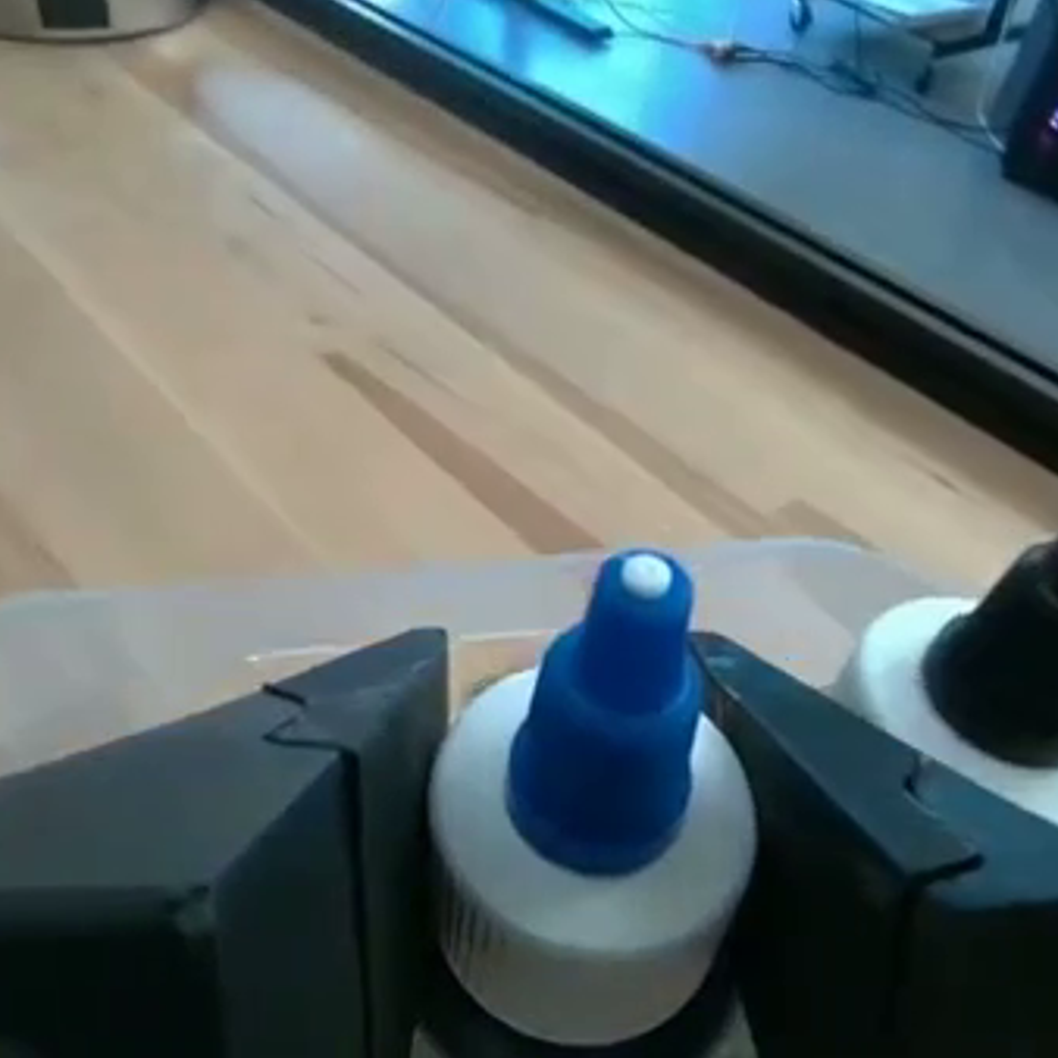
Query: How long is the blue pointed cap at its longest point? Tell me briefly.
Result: It measures roughly 0.023 m.
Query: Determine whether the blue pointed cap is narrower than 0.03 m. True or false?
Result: True
